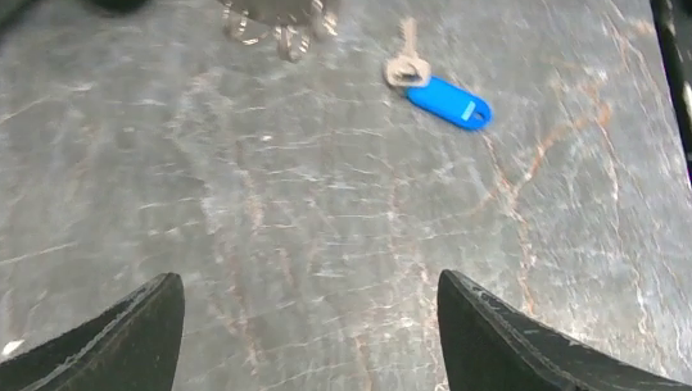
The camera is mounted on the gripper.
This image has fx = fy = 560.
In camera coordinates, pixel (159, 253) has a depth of 265 millimetres.
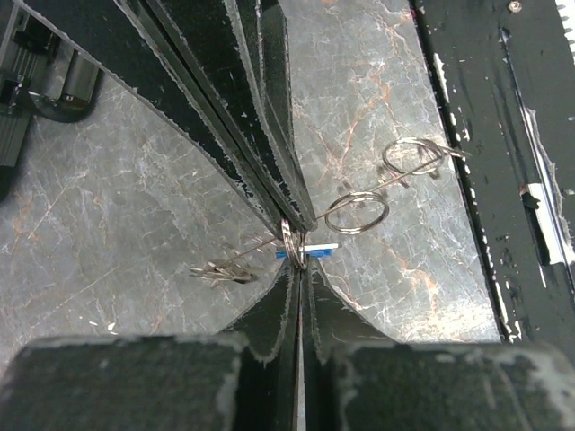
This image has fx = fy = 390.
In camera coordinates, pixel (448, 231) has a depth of 326 millimetres.
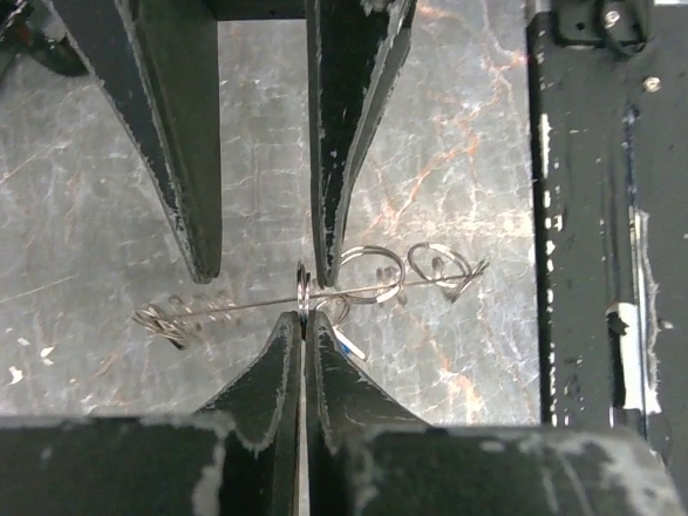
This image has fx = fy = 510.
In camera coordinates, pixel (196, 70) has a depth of 129 millimetres.
